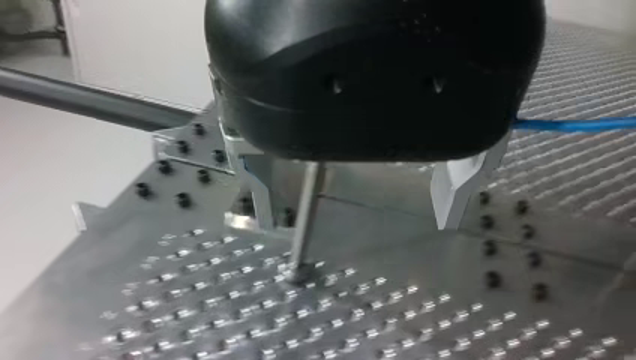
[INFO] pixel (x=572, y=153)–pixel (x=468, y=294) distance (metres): 0.250
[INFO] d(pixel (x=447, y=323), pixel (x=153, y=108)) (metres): 0.348
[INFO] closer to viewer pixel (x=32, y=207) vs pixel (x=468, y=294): pixel (x=468, y=294)
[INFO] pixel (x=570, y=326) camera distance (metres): 0.278
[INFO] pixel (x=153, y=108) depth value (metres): 0.457
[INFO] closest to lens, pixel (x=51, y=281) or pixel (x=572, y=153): pixel (x=51, y=281)
